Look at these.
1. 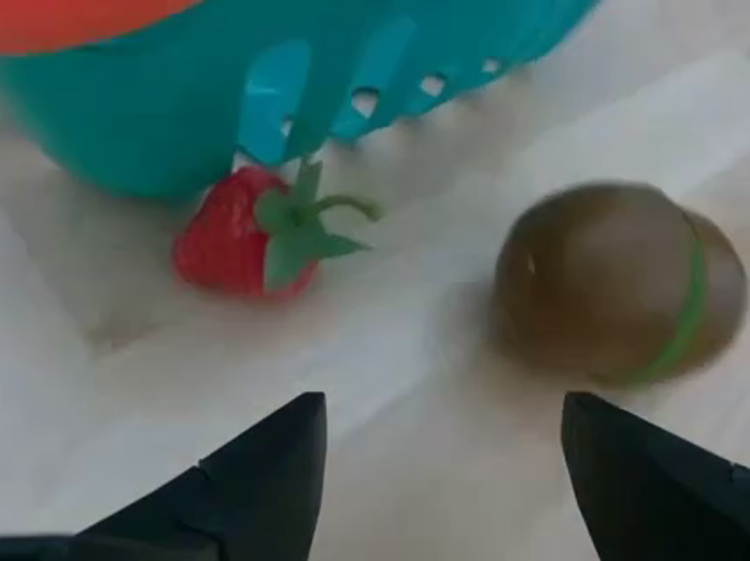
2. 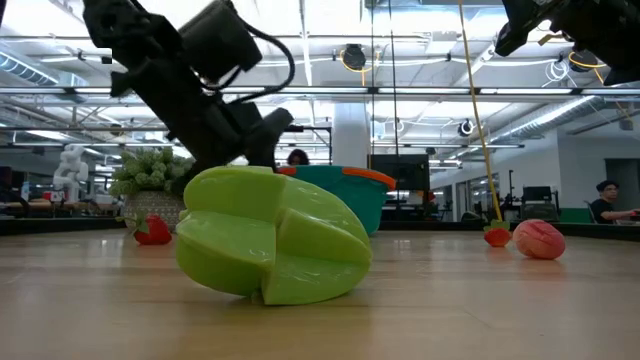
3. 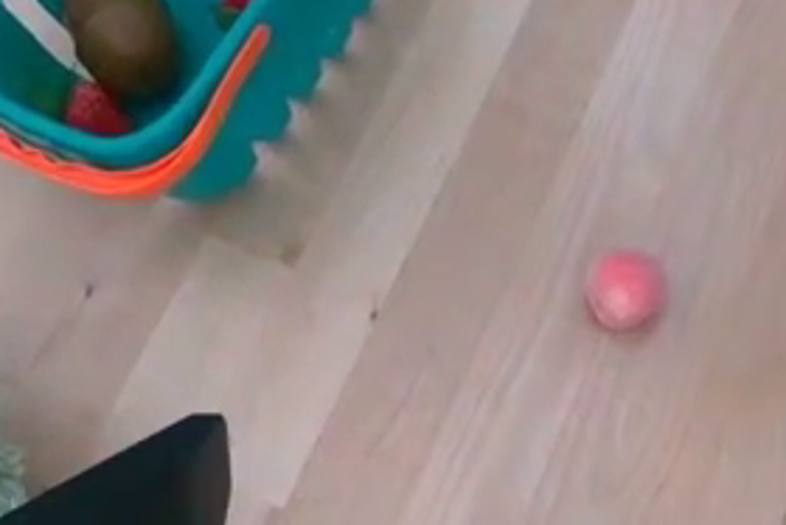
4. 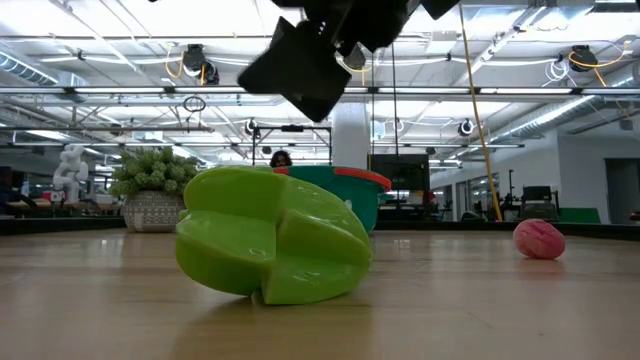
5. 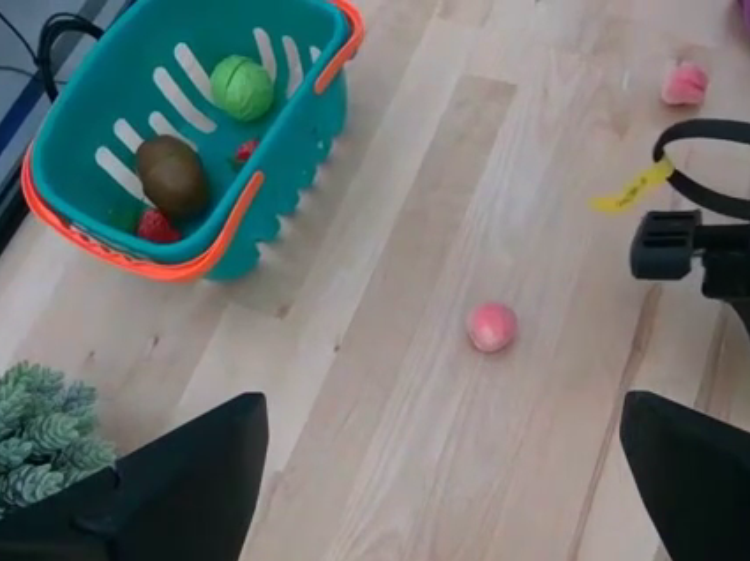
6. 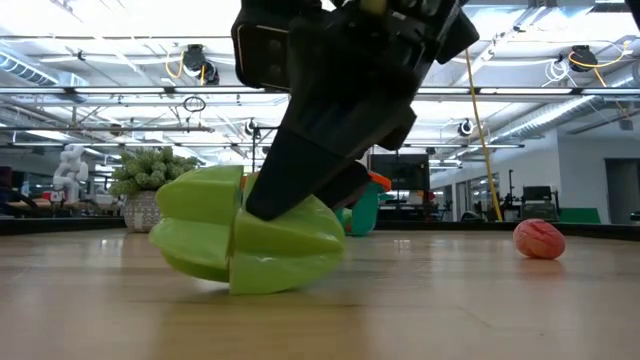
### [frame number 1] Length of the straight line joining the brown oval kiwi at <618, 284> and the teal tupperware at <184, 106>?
4.0 inches.

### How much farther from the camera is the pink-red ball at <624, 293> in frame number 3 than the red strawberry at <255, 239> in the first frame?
9.6 inches.

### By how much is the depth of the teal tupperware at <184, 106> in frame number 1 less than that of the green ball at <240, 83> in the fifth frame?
13.0 inches.

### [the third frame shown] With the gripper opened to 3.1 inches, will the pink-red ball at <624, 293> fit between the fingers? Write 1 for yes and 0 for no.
1

